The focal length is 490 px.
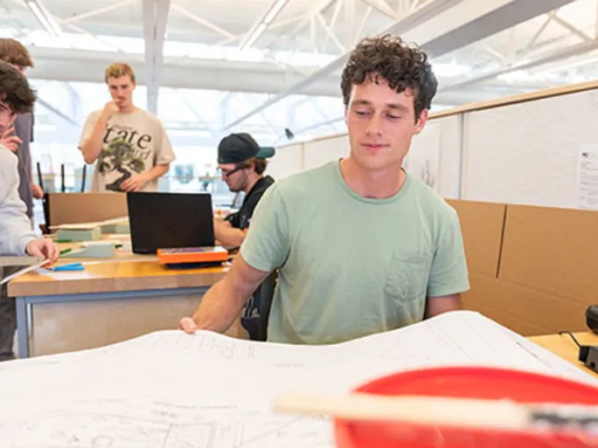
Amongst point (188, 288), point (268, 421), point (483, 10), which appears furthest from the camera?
point (483, 10)

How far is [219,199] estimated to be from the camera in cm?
908

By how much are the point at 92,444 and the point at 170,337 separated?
29 centimetres

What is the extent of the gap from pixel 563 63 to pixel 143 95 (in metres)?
6.89

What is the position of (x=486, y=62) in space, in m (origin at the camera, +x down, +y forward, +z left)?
(-2.48, 7.47, -2.87)

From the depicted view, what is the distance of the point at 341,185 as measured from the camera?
116 centimetres

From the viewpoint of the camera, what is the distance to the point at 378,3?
4.02 meters

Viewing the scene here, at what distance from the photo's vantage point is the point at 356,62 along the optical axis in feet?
3.67

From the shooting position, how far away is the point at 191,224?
5.94ft

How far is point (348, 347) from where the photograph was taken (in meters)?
0.79

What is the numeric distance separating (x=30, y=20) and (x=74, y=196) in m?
4.69

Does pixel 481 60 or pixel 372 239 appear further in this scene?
pixel 481 60

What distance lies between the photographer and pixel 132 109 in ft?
9.18

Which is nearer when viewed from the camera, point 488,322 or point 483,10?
point 488,322

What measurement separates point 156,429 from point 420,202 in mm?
808

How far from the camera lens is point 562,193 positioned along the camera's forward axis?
1.39 meters

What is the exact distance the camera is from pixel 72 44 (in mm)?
6136

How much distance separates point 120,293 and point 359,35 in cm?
396

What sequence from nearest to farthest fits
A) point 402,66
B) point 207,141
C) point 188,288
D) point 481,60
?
1. point 402,66
2. point 188,288
3. point 481,60
4. point 207,141

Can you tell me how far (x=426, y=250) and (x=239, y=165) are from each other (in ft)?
4.30

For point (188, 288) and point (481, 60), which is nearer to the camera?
point (188, 288)

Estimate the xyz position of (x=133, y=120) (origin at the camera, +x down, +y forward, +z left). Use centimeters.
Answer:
(-59, 279, 93)

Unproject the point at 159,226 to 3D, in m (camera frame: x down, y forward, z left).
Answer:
(0.01, 1.82, 0.51)
